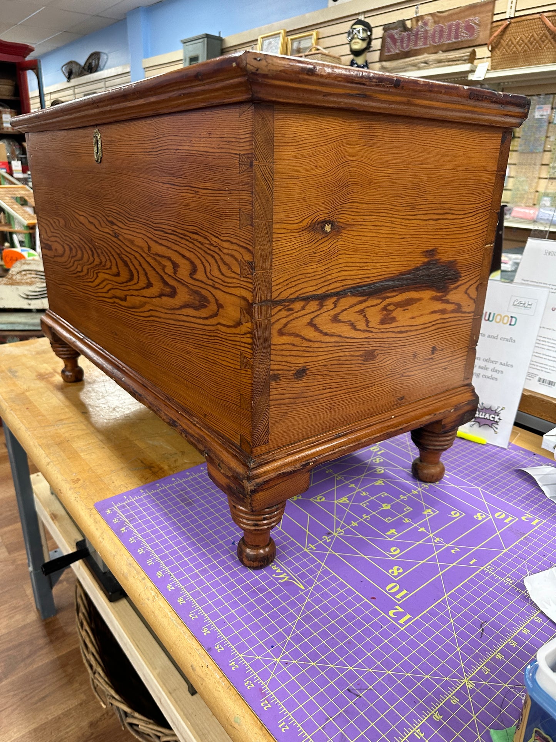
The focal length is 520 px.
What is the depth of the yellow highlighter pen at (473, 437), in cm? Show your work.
Opposite edges: (456, 432), (486, 443)
Real span across the line of sight ≈ 6.1 cm
Span in the image = √((486 - 456)² + (443 - 432)²) = 32 px
Depth = focal length × real span / span in the image = 520 × 6.1 / 32 = 99.1 cm
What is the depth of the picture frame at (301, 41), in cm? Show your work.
Opposite edges: (286, 48), (316, 41)
Real span across the line of sight ≈ 20.1 cm
Span in the image = √((316 - 286)² + (48 - 41)²) = 31 px
Depth = focal length × real span / span in the image = 520 × 20.1 / 31 = 337.2 cm
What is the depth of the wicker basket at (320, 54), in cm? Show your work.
Opposite edges: (300, 54), (341, 61)
Real span across the line of sight ≈ 25.3 cm
Span in the image = √((341 - 300)² + (61 - 54)²) = 42 px
Depth = focal length × real span / span in the image = 520 × 25.3 / 42 = 313.2 cm
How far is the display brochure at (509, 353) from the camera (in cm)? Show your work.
Opposite edges: (519, 284), (488, 443)
Real span across the line of sight ≈ 29.5 cm
Span in the image = √((519 - 488)² + (443 - 284)²) = 162 px
Depth = focal length × real span / span in the image = 520 × 29.5 / 162 = 94.7 cm
